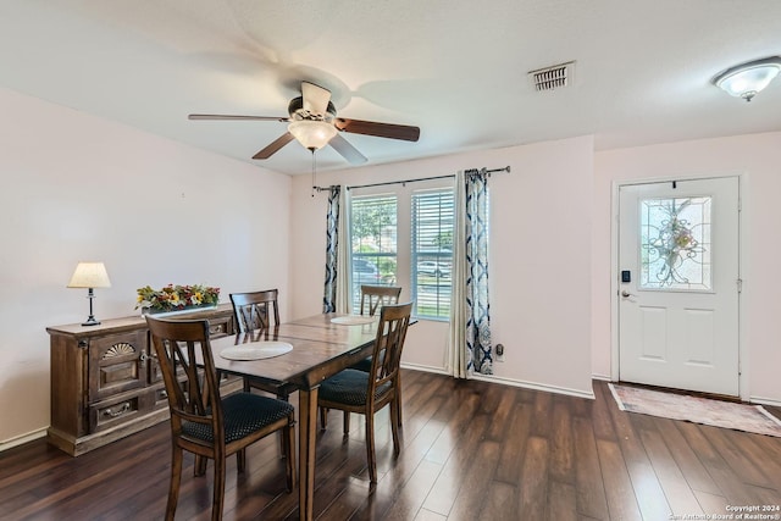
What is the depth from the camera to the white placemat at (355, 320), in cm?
285.5
